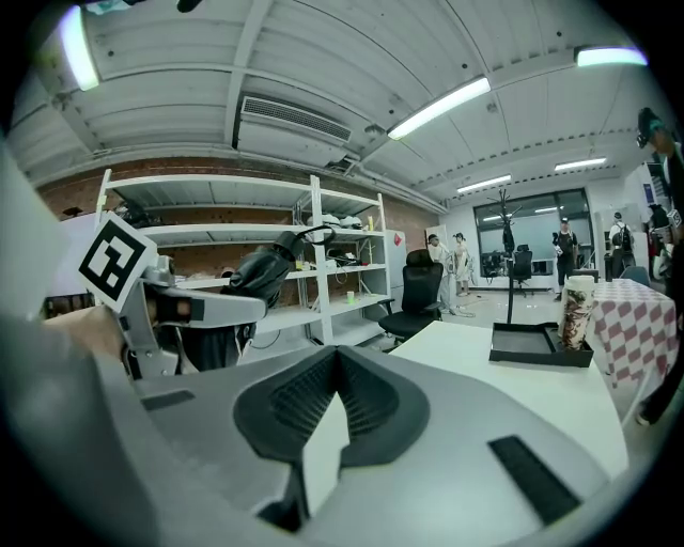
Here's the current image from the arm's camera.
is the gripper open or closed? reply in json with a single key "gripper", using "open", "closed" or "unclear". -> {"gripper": "unclear"}
How far away from the viewer does the point at (x=261, y=274) sit? Answer in centimeters. A rough figure will do. Write numbers in words. -> seventeen centimetres
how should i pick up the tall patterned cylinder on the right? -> grip it gently around the middle and keep it upright as you lift it clear of whatever is around it.
Depth of point (x=373, y=121) from the viewer? Answer in centimeters. A rough figure will do. Write numbers in words. -> one hundred fifty-one centimetres
How far is it from point (x=373, y=121) over to the point at (x=261, y=274)? Answer in centimeters. A rough figure will do. Write numbers in words. -> two hundred twenty-seven centimetres
For this image, determine the depth of point (x=374, y=228). Answer in centimeters. A rough figure will do. Write numbers in words. -> two hundred eighteen centimetres
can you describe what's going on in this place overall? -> it's a big indoor workspace with a white ceiling, strip lights and white metal shelving against a brick wall. there's a white table in front with a black tray on it, and a black office chair behind. several people are standing around in the background.
